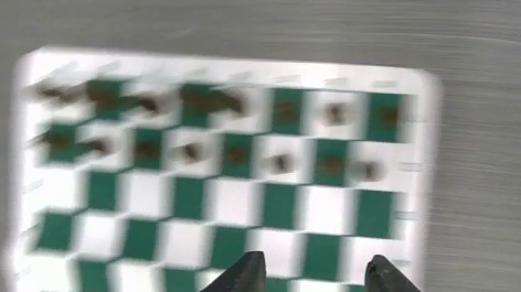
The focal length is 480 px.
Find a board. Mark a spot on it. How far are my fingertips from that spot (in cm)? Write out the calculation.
Where the fingertips would meet: at (311, 263), depth: about 14.9 cm
Board: at (198, 160), depth: about 38.2 cm
Forward = object depth - fingertip depth = 38.2 - 14.9 = 23.3 cm
Right of the fingertips: about -9.5 cm
Down from the fingertips: about -5.4 cm
Straight-line distance = sqrt(forward^2 + right^2 + down^2) = sqrt(23.3^2 + (-9.5)^2 + (-5.4)^2) = 25.7 cm
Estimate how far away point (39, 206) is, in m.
0.40
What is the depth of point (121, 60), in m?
0.38
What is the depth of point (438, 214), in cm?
36.6
